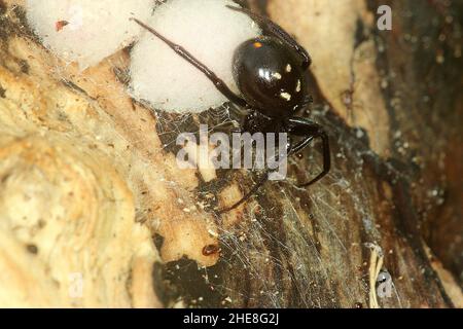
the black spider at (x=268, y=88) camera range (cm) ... 6
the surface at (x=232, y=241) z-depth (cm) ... 5
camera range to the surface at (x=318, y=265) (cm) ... 5
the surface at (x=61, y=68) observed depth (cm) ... 5
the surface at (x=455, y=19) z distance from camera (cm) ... 7
